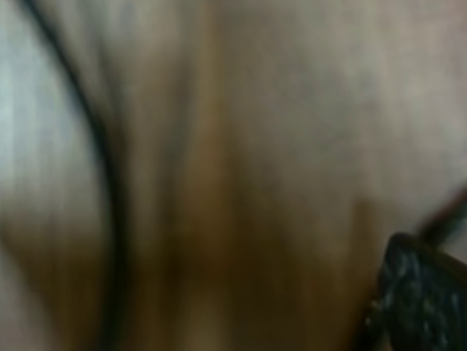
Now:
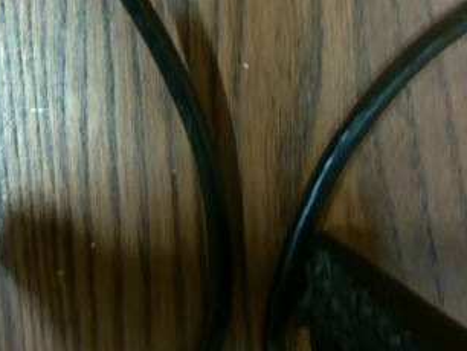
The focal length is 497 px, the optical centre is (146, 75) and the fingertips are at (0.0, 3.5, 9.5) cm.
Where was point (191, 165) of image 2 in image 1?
[93, 176]
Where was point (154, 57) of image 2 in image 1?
[63, 83]
